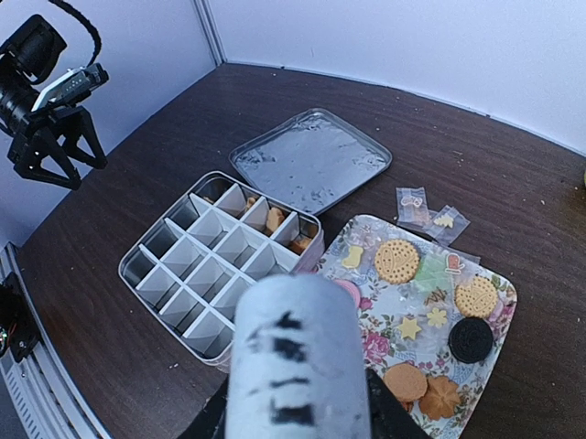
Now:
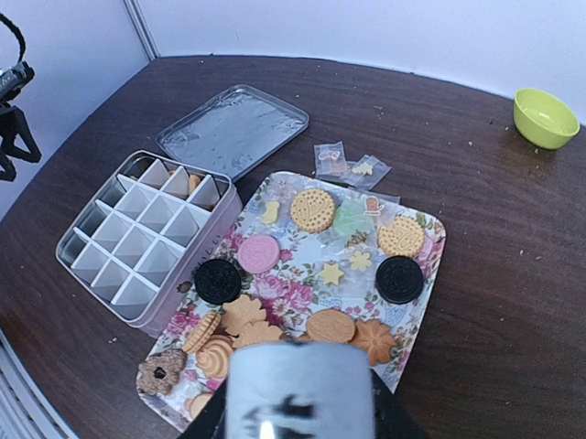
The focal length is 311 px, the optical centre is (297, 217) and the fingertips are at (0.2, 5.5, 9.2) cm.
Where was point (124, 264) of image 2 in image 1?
[199, 296]
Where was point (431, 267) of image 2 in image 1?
[500, 330]
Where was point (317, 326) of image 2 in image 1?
[394, 381]
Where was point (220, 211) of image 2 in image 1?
[307, 255]
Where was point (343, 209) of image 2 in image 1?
[426, 264]
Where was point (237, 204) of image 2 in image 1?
[322, 246]
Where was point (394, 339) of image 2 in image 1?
[458, 396]
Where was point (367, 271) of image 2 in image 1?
[442, 328]
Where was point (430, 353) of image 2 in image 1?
[490, 412]
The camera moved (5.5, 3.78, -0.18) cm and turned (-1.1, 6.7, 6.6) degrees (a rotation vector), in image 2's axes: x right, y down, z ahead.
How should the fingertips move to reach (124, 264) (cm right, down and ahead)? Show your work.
Match in image 1: (199, 296)
Lens distortion: too large to triangulate
Depth by eye ≈ 28.1 cm
Right of the camera ≈ -17.6 cm
Down from the camera ≈ 4.8 cm
From the fingertips = (right, down, depth) - fingertips = (-17.6, 4.8, 28.1) - (0.2, 5.5, 9.2) = (-17.8, -0.7, 18.9) cm
Would the fingertips close on that exact spot? no
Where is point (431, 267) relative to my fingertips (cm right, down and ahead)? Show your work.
Match in image 1: (500, 330)
Lens distortion: too large to triangulate
Depth by eye ≈ 27.6 cm
Right of the camera ≈ 12.8 cm
Down from the camera ≈ 4.8 cm
From the fingertips = (right, down, depth) - fingertips = (12.8, 4.8, 27.6) - (0.2, 5.5, 9.2) = (12.6, -0.7, 18.4) cm
Would the fingertips close on that exact spot? no
